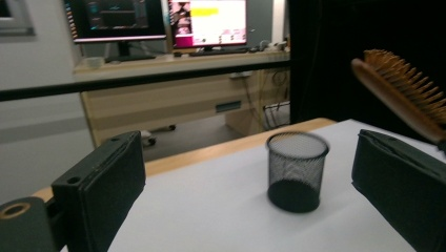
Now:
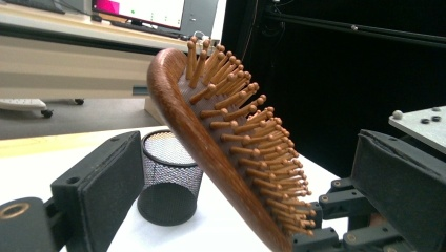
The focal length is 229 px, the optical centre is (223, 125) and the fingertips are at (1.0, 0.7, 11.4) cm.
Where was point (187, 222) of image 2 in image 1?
[315, 211]
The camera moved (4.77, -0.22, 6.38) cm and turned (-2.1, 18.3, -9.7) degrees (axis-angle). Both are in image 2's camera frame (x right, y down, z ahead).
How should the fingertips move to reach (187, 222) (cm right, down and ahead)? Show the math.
Same point in image 1: (315, 211)
Lens distortion: small
Without the rotation = (315, 211) rotated by (2.1, -18.3, 9.7) degrees = (223, 204)
Shift in x = 223 - 187 = 36 px
Pixels from centre = 223 - 223 = 0 px
Depth = (focal length * move right - pixels from centre * move ahead) / shift = (229 * 4.77 - 0 * 6.38) / 36 = (1092.33 - 0) / 36 = 1092.33 / 36 = 30.3 cm
Right of the camera = (x - centre x) * depth / focal length = (187 - 223) * 30.3 / 229 = -4.8 cm
Down from the camera = (y - centre y) * depth / focal length = (222 - 125) * 30.3 / 229 = 12.8 cm
From the fingertips = (right, down, depth) - fingertips = (-4.8, 12.8, 30.3) - (1.0, 0.7, 11.4) = (-5.8, 12.1, 18.9) cm
Would the fingertips close on that exact spot? no
